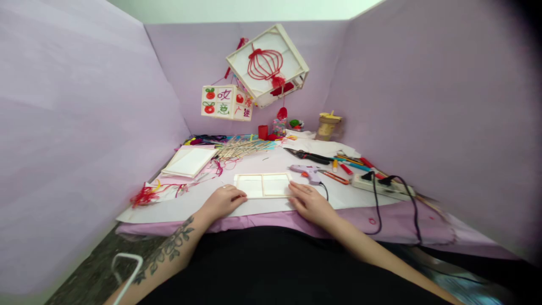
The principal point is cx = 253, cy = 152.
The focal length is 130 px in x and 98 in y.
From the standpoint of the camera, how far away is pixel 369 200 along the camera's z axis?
358 millimetres

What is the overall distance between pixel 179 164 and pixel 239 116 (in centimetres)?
33.6

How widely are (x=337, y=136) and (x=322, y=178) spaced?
321 millimetres

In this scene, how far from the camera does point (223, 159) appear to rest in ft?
1.872

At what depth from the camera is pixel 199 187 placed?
43.1 centimetres

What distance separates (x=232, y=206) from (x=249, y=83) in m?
0.496

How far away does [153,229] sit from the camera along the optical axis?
1.049ft

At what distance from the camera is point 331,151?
22.54 inches

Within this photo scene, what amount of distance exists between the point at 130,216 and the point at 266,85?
624mm

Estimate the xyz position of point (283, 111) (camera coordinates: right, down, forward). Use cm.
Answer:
(13.2, -23.8, 57.9)

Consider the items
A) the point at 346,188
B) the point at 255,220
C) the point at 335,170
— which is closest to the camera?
the point at 255,220

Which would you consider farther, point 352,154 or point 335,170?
point 352,154

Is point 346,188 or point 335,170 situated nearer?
point 346,188

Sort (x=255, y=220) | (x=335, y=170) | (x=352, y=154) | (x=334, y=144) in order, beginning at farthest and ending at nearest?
1. (x=334, y=144)
2. (x=352, y=154)
3. (x=335, y=170)
4. (x=255, y=220)

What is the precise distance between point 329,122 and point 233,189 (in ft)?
1.828

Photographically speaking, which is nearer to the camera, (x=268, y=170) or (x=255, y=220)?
(x=255, y=220)

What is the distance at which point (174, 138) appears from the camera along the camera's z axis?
0.633m

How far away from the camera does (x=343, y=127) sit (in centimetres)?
59.9

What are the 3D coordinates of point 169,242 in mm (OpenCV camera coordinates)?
(-168, 236, 265)

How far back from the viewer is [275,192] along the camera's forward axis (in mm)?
396

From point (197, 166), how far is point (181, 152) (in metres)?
0.162

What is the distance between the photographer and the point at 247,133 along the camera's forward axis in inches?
32.06

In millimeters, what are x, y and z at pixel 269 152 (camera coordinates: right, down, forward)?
(75, -3, 615)
